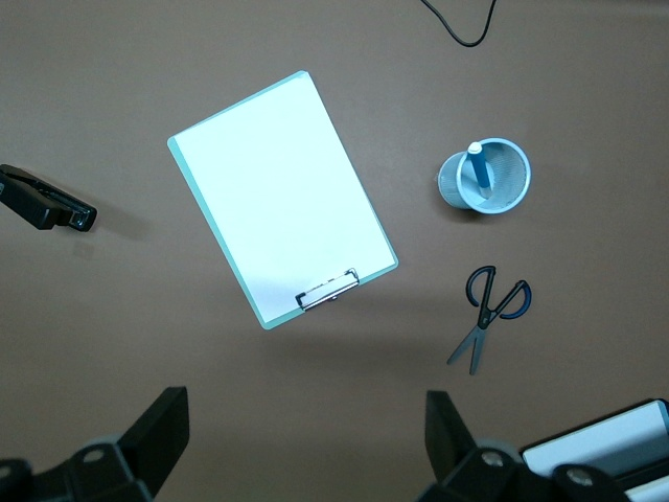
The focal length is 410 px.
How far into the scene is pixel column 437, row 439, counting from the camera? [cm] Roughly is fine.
13 cm

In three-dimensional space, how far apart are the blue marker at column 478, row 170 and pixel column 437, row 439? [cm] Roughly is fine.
43 cm

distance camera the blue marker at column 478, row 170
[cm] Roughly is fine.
50 cm

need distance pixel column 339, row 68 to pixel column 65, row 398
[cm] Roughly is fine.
64 cm

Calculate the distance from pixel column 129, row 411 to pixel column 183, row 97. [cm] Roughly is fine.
47 cm

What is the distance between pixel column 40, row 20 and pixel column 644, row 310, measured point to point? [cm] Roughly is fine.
96 cm

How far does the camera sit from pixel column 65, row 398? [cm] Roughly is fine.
61 cm

